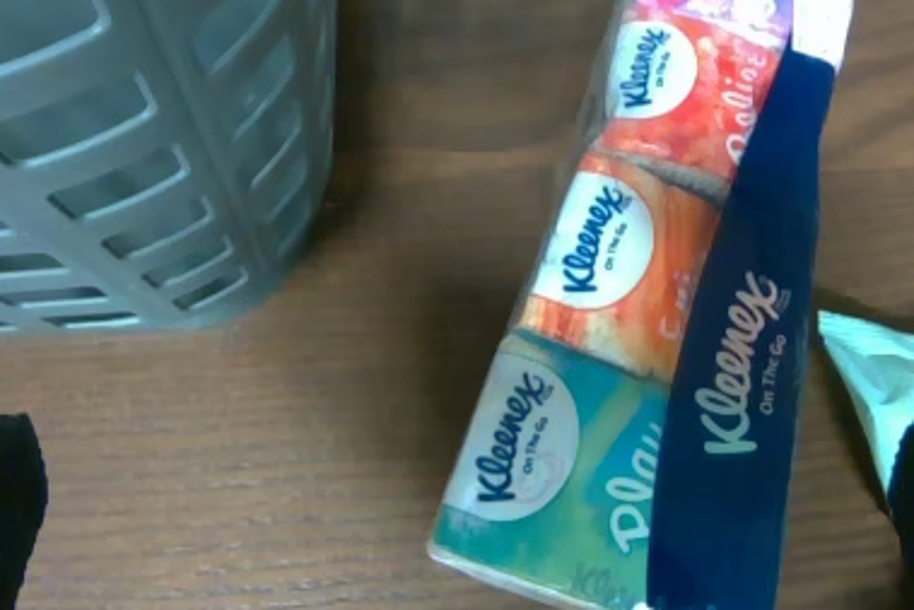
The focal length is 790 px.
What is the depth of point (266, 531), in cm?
21.8
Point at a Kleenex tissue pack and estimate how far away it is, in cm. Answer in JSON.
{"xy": [611, 514], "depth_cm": 16.7}
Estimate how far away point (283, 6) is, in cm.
13.2
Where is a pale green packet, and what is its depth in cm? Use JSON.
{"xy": [541, 529], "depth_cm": 16.6}
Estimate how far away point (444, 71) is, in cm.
29.2
